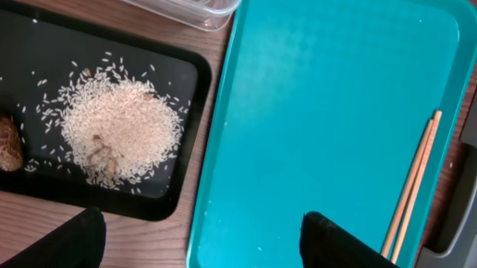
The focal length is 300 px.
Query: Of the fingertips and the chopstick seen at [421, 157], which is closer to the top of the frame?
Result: The chopstick seen at [421, 157].
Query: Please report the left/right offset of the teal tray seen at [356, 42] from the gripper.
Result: Right by 18.4 cm.
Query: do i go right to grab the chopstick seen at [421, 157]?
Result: Yes.
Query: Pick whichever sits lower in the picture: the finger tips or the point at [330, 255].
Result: The point at [330, 255].
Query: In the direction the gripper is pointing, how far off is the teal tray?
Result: 29.5 cm.
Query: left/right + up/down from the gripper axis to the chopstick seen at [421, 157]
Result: Right by 28.7 cm and down by 14.8 cm.
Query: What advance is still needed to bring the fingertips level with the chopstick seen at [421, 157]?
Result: 25.9 cm.
